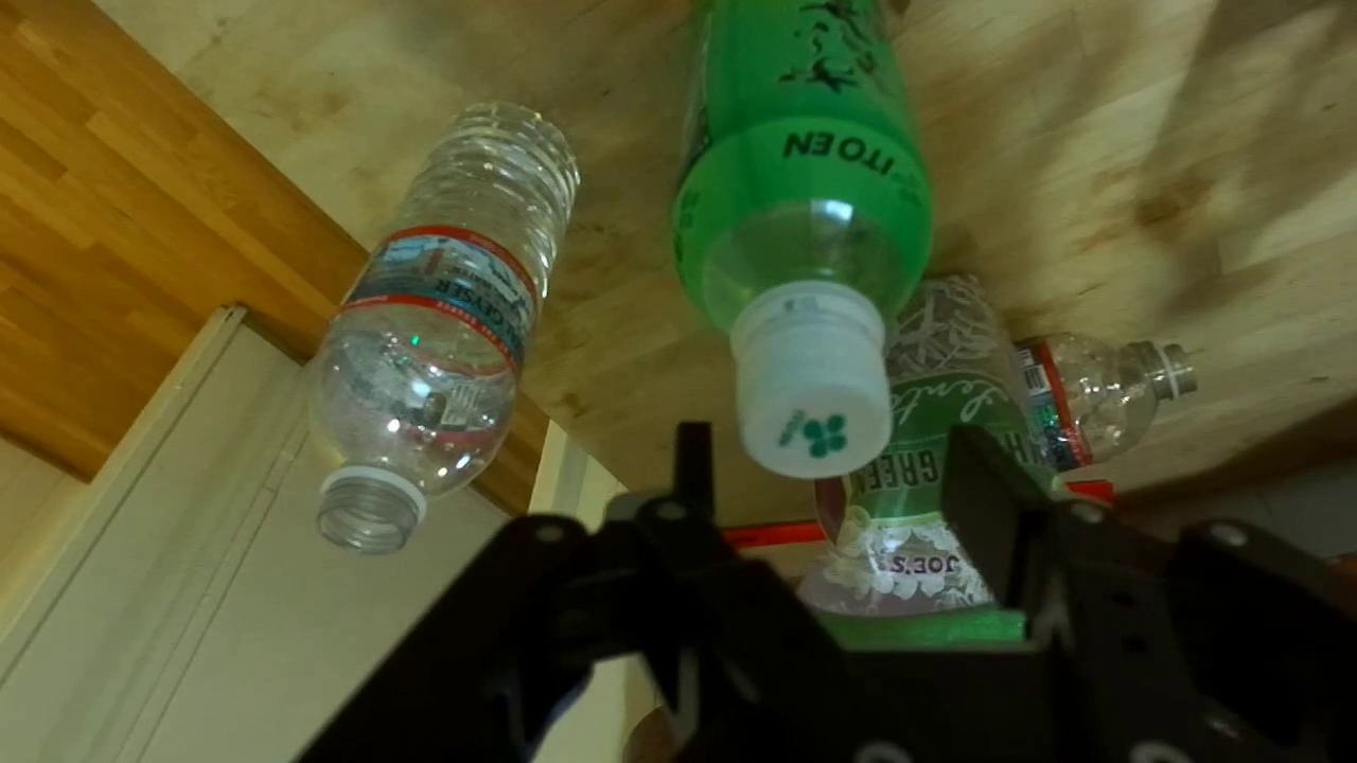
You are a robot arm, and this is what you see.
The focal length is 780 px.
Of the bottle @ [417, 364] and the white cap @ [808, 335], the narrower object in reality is the white cap.
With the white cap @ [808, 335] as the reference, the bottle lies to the left in the picture.
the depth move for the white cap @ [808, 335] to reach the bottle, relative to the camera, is farther
